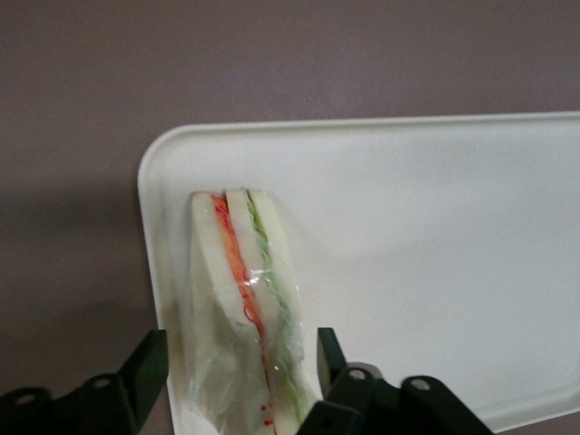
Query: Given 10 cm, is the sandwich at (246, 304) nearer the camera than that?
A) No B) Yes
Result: A
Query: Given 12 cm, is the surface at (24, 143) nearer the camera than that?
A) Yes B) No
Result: B
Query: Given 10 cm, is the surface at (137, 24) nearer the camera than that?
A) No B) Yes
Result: A
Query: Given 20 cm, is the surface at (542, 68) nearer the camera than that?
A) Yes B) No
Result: B
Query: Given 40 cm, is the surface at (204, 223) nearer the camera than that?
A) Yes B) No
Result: A
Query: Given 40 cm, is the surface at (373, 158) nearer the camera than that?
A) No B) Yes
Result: B
